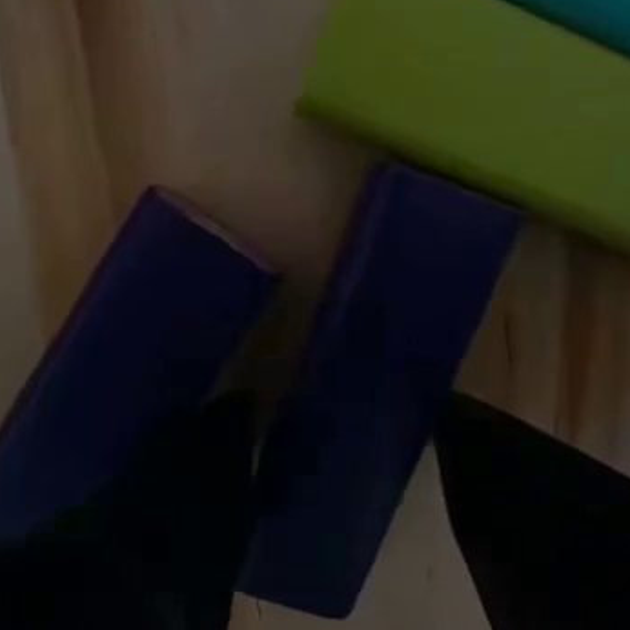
If this photo were cropped to just its right half, would most of the green block seen at column 563, row 135 survive the crop?
=> Yes.
If the green block seen at column 563, row 135 slid into the purple block seen at column 385, row 381, which way would the purple block seen at column 385, row 381 get knocked from the camera's view, right or left?
=> Left.
Using the usual image convention with the origin at the top-left corner, which has a smaller row index: the green block seen at column 563, row 135 or the purple block seen at column 385, row 381?
=> The green block.
